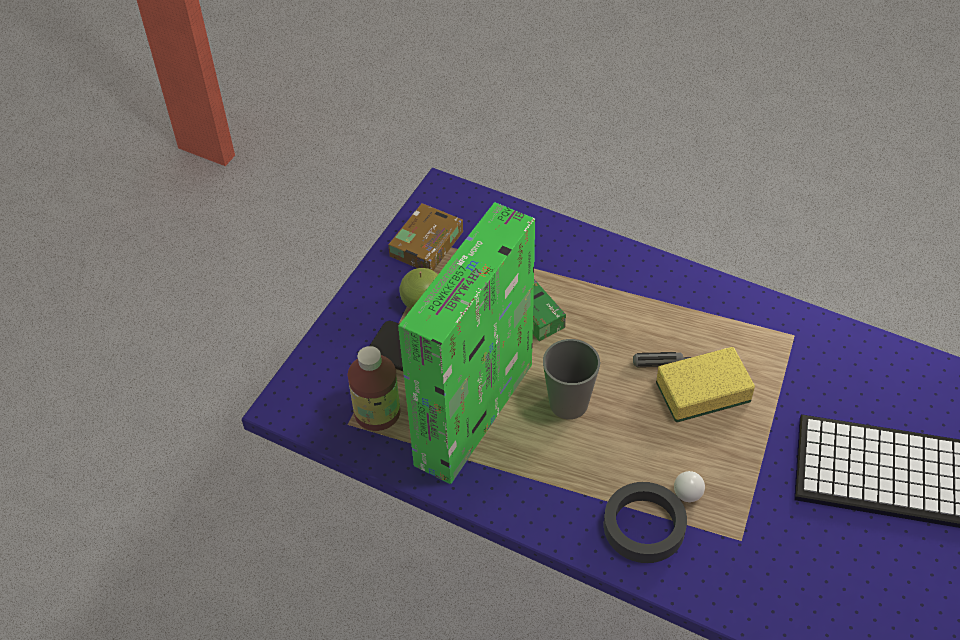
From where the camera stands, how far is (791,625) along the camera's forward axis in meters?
1.544

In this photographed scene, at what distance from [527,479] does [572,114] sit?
5.834 feet

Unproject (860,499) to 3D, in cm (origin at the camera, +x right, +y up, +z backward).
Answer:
(48.8, -23.0, -163.3)

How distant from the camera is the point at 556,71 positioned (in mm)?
3390

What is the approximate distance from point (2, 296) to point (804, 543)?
2042mm

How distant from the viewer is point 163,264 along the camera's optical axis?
9.816 feet

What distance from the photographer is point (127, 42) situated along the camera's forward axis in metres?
3.499

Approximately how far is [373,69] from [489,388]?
1930 mm

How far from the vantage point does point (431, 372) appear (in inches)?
58.77

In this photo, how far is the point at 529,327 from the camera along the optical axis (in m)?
1.712

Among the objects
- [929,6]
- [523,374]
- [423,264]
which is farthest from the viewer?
[929,6]

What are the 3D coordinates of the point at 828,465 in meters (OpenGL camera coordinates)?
(0.455, -0.190, -1.663)

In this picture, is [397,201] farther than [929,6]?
No

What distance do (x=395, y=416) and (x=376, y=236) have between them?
4.440 feet

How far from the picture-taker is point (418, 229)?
192.0cm

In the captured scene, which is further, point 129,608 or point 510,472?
point 129,608

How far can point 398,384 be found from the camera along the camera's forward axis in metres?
1.778
